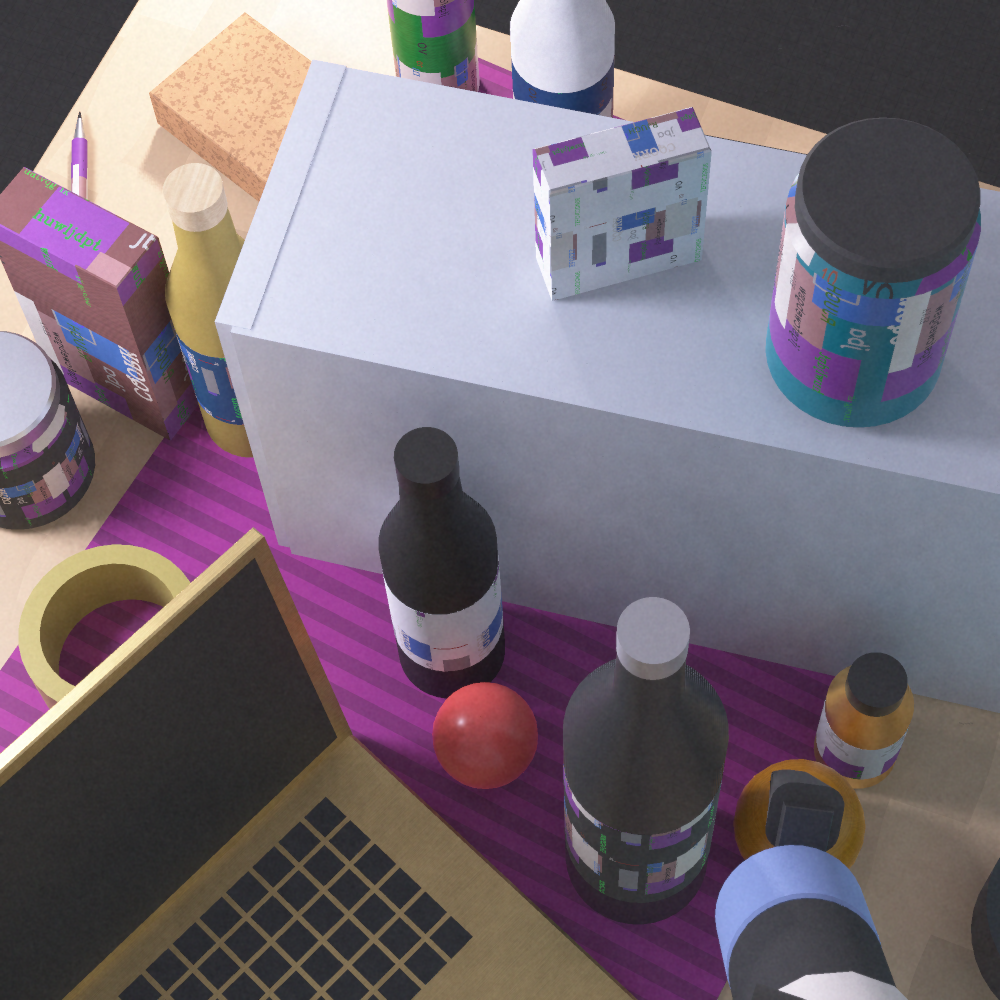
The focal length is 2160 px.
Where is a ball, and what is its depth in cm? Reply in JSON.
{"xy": [485, 735], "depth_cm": 113.1}
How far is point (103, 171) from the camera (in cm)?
137.3
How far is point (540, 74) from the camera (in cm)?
123.3
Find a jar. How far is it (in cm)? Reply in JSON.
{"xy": [871, 271], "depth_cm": 87.8}
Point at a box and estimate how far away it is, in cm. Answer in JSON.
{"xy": [621, 202], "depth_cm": 97.2}
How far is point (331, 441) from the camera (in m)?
1.10
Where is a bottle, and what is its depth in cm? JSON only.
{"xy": [642, 771], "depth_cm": 95.8}
